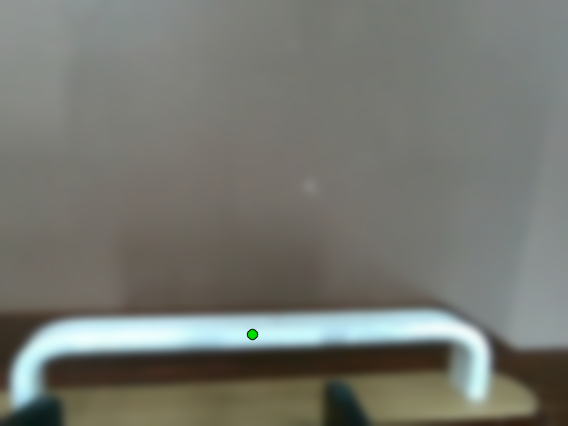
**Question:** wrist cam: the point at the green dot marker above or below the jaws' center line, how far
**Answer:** Should be 1.2 inches up.

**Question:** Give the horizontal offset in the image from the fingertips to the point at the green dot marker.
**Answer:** Close to 0.8 inches right.

